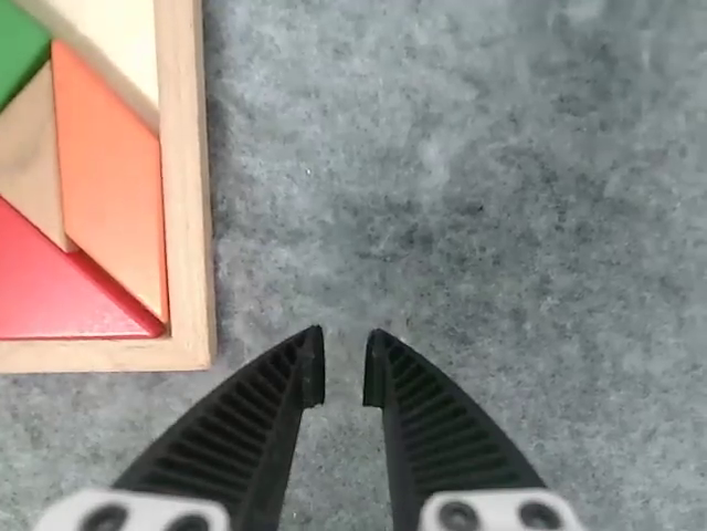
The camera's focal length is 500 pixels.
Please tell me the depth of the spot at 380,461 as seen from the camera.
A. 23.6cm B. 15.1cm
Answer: B
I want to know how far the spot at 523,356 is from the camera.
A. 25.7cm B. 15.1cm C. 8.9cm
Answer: B
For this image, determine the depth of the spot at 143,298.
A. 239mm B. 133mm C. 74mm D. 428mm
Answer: B
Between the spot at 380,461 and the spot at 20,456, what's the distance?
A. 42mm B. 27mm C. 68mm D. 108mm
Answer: D
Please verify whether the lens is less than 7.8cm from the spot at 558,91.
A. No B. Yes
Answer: A
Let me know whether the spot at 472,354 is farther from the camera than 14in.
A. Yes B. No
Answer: B
